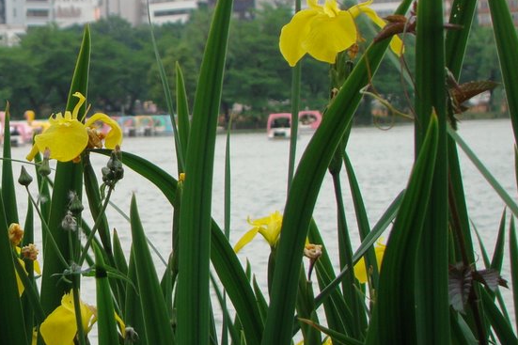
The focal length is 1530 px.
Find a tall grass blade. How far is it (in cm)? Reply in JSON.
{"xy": [200, 207], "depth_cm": 125.2}
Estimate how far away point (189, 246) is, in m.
1.252
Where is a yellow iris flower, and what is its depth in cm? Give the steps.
Position in the image: (325, 30)
Edge pixels: (279, 40), (382, 19)
Apparent size = sqrt((382 - 279)**2 + (40 - 19)**2) = 105 px
Actual size ~ 8.7 cm
Distance from the camera = focal length * actual size / apparent size = 1530 * 8.7 / 105 = 126.8 cm
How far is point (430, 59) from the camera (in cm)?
124.4
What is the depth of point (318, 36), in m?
1.263
